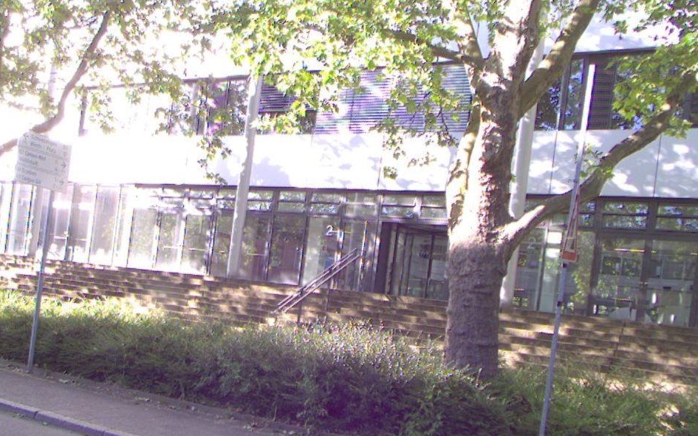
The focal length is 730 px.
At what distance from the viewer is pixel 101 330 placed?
11.0 m

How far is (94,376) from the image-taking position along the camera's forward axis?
34.0ft

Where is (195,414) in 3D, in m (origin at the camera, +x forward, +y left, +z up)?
(9.19, 2.00, -2.46)

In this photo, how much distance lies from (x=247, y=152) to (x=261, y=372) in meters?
11.6

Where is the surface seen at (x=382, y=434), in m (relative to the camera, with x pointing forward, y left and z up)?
(8.45, -0.39, -2.43)

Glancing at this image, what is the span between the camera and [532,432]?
798 centimetres

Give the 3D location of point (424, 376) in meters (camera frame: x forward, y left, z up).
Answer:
(8.72, -0.89, -1.81)

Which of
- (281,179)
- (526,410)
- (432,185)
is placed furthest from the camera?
(281,179)

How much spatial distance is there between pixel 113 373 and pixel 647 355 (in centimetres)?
991

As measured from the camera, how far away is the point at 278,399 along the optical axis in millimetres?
8989

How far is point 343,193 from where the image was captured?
23.8 meters

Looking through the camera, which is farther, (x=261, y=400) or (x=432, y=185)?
(x=432, y=185)

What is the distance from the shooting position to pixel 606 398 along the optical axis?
28.9 ft

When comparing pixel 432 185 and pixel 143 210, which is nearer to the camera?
pixel 432 185

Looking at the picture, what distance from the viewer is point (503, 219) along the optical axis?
9.06 m

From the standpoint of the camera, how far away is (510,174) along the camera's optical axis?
9.14 metres

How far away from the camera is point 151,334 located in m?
10.7

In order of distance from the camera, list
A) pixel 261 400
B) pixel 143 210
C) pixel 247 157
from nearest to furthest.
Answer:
pixel 261 400
pixel 247 157
pixel 143 210

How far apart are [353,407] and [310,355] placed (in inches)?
36.4

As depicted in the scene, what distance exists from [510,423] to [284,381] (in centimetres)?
277

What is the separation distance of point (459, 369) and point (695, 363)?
7.31 m

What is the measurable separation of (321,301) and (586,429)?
418 inches

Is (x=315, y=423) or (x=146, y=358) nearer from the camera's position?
(x=315, y=423)
